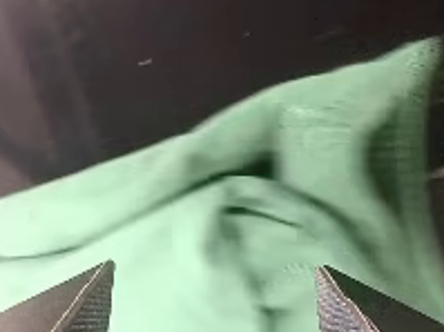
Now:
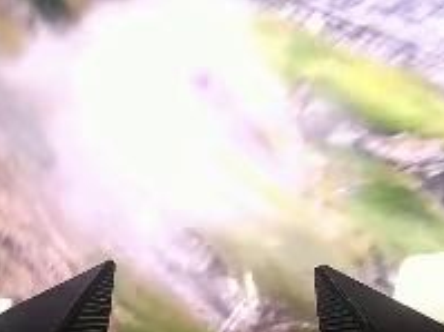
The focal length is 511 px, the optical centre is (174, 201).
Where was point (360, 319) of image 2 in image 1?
on the gripper
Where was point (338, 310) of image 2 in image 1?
on the gripper
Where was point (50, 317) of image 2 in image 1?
on the gripper
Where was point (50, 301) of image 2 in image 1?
on the gripper
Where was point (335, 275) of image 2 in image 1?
on the gripper
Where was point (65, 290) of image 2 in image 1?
on the gripper
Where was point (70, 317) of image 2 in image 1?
on the gripper
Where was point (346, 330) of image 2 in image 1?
on the gripper
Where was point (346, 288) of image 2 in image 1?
on the gripper
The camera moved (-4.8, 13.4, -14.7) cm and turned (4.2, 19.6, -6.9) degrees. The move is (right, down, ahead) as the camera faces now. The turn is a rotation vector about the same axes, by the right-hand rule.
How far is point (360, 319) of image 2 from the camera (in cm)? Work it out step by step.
In image 1: it moves with the camera, so can't triangulate
Depth by eye ≈ 12.8 cm
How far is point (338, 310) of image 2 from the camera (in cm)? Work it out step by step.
In image 1: it moves with the camera, so can't triangulate
Depth by eye ≈ 14.4 cm
